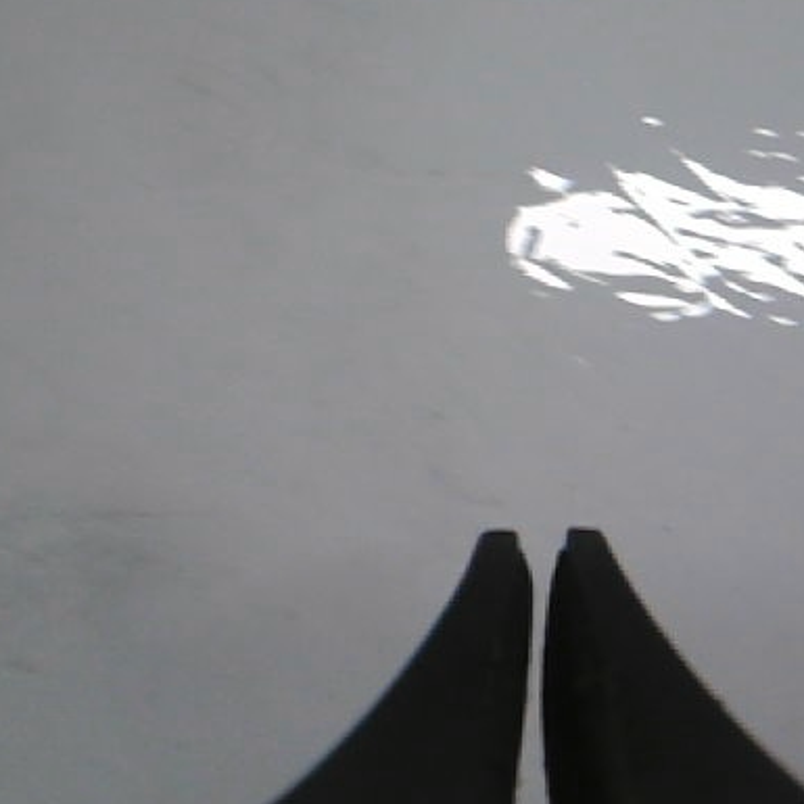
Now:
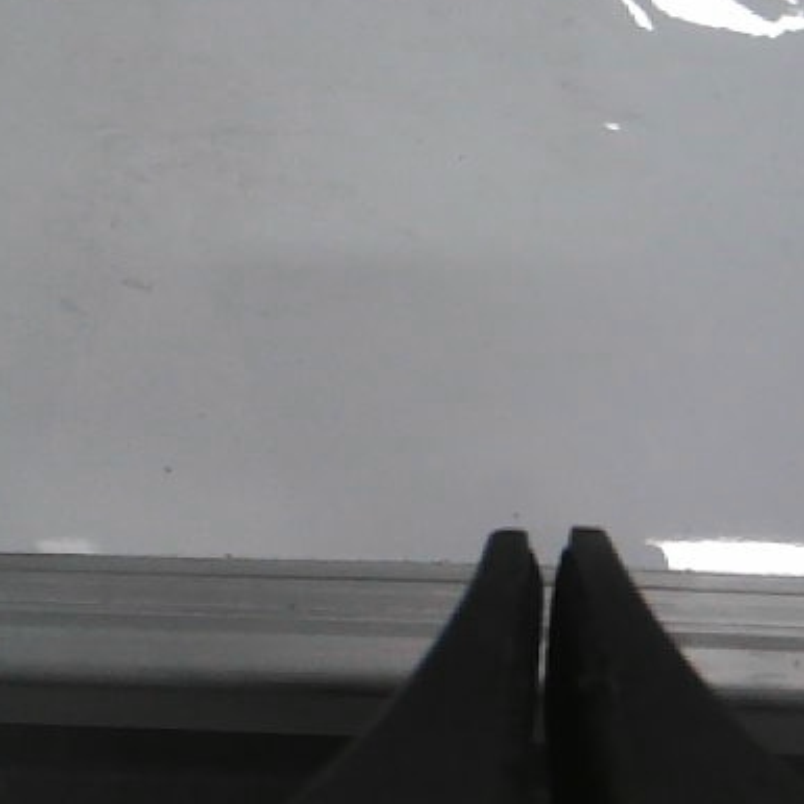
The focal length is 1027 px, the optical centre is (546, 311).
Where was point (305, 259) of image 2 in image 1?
[184, 637]
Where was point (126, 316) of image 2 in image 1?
[4, 696]
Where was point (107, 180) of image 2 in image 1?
[0, 561]
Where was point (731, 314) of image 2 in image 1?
hidden
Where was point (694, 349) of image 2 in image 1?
hidden
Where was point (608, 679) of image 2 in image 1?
on the gripper
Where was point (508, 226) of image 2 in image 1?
[377, 602]
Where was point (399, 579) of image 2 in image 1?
out of view
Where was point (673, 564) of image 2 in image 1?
out of view
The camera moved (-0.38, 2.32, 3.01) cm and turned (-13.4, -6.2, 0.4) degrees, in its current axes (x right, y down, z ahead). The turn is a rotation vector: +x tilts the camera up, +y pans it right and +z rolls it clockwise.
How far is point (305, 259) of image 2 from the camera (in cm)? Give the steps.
In image 1: (184, 637)
Lens distortion: small
Corrected for the turn = (184, 637) rotated by (13.4, 6.2, -0.4) degrees = (319, 383)
Parallax in y = 383 − 259 = 124 px
Pixels from centre = 383 − 311 = 72 px
Depth = (focal length × move down − pixels from centre × move ahead) / parallax = (1027 × 2.32 − 72 × 3.01) / 124 = (2382.64 − 216.72) / 124 = 2165.92 / 124 = 17.5 cm
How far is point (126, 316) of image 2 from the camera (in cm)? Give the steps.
In image 1: (4, 696)
Lens distortion: small
Corrected for the turn = (4, 696) rotated by (13.4, 6.2, -0.4) degrees = (166, 431)
Parallax in y = 431 − 316 = 115 px
Pixels from centre = 431 − 311 = 120 px
Depth = (focal length × move down − pixels from centre × move ahead) / parallax = (1027 × 2.32 − 120 × 3.01) / 115 = (2382.64 − 361.2) / 115 = 2021.44 / 115 = 17.6 cm
